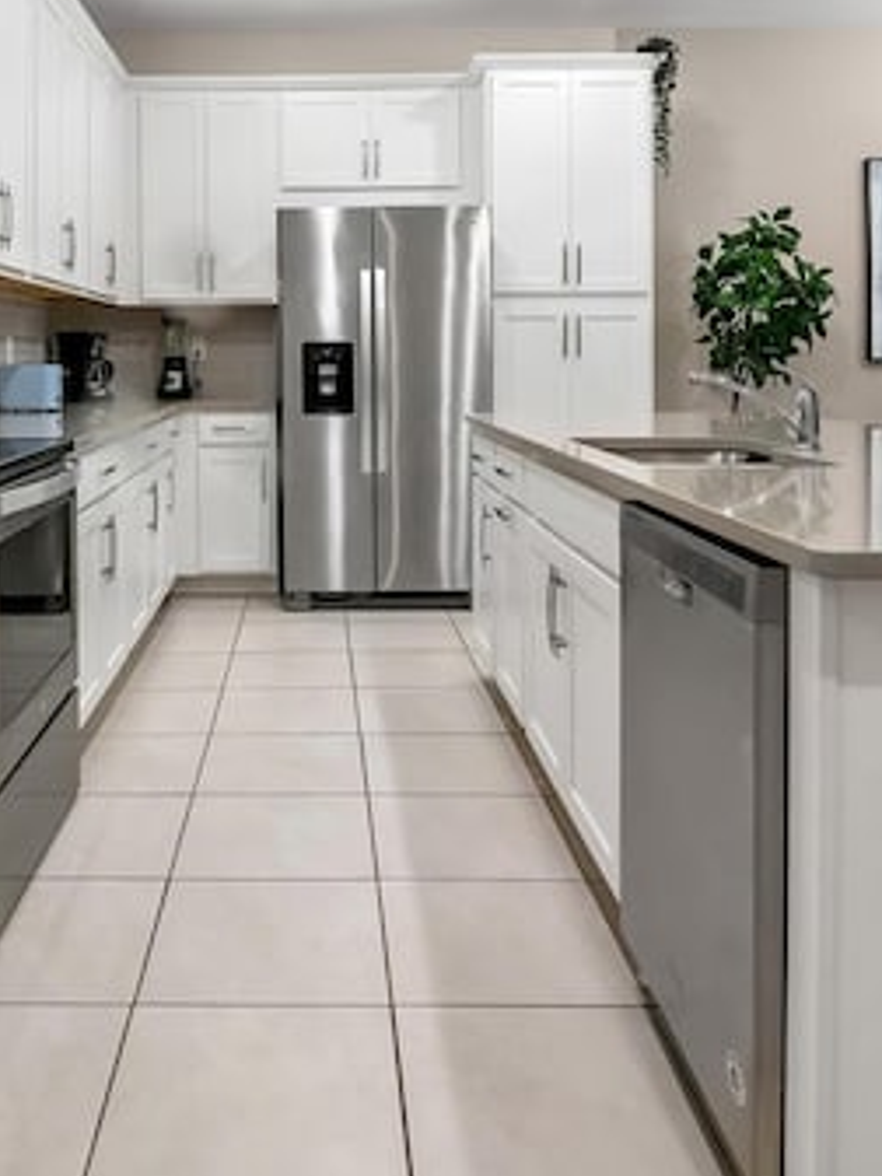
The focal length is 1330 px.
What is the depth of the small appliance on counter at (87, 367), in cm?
587.9
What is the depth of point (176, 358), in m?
6.31
